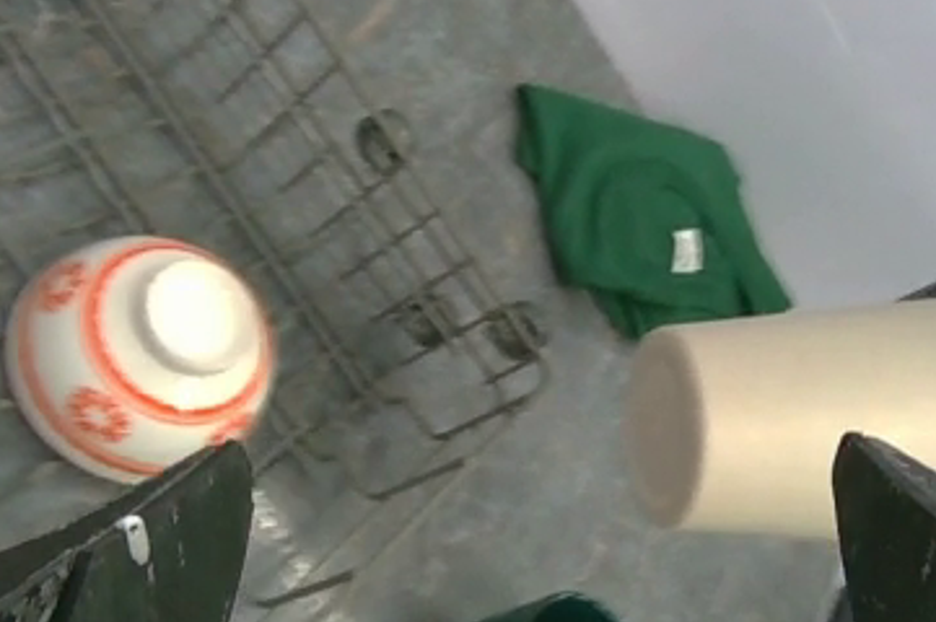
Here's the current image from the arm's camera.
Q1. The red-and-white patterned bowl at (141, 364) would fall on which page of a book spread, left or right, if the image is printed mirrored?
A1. right

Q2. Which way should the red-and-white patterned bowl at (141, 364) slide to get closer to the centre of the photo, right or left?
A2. right

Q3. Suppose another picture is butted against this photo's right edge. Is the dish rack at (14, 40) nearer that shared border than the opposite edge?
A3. no

